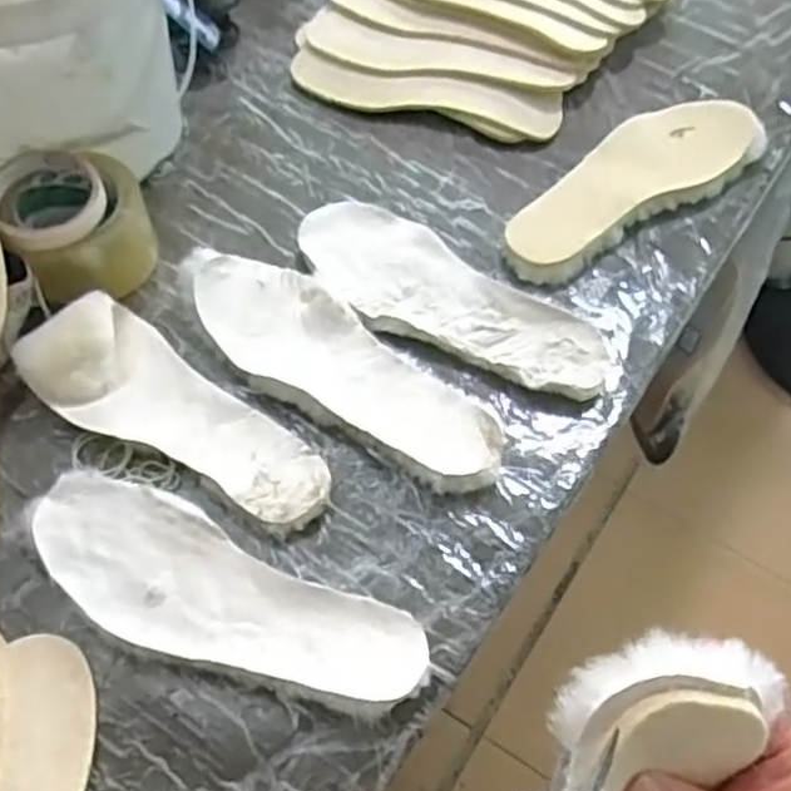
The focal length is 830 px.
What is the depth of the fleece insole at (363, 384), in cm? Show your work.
Edge pixels: (186, 261), (490, 486)
True size ≈ 28.5 cm
Size in pixels = sqrt((490 - 186)^2 + (486 - 261)^2) = 378 px
Depth = focal length * true size / size in pixels = 830 * 28.5 / 378 = 62.6 cm
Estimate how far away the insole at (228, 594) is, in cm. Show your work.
Edge pixels: (32, 509), (406, 699)
True size ≈ 26.8 cm
Size in pixels = sqrt((406 - 32)^2 + (699 - 509)^2) = 419 px
Depth = focal length * true size / size in pixels = 830 * 26.8 / 419 = 53.1 cm
